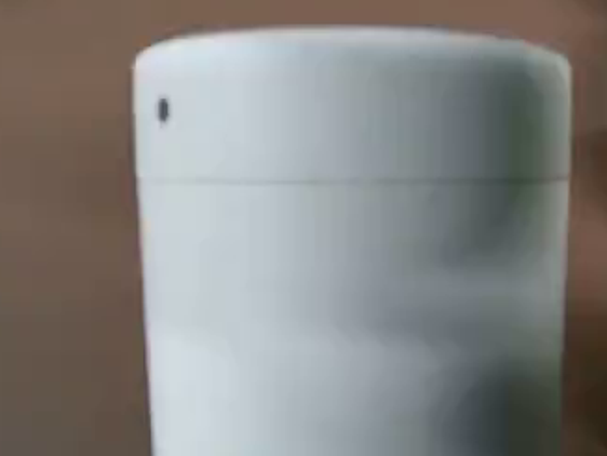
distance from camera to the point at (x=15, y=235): 26.8 centimeters
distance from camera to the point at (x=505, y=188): 7.5 centimeters
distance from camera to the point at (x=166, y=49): 8.0 centimeters
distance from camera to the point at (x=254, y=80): 7.3 centimeters
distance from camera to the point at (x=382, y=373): 7.5 centimeters
